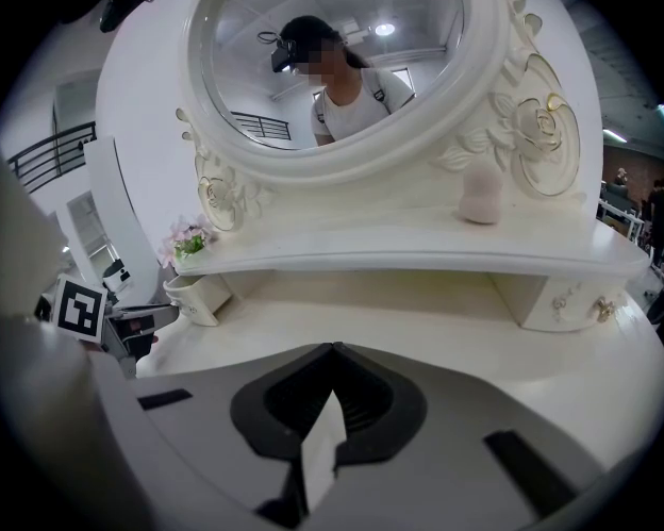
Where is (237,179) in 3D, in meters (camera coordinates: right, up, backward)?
(-0.167, 0.154, -0.243)

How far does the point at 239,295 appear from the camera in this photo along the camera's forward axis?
10.02 inches

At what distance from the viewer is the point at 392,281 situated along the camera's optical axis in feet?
0.673

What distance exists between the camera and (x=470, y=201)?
103 millimetres

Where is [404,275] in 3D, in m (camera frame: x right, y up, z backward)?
(0.099, -0.013, -0.207)

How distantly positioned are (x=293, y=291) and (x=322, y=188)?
0.159 m

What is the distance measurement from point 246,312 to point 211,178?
266 mm

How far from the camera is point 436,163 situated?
0.466 ft

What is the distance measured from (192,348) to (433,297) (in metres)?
0.359

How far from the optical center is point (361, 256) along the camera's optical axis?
11.5 cm

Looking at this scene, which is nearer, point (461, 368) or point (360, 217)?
point (461, 368)

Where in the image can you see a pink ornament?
(479, 195)

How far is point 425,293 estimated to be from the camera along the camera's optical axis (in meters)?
0.175

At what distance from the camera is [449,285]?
17.0 centimetres

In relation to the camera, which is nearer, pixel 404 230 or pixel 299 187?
pixel 404 230

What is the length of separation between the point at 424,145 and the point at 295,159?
15.0 cm

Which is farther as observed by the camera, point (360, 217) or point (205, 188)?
point (205, 188)

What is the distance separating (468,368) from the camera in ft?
0.325
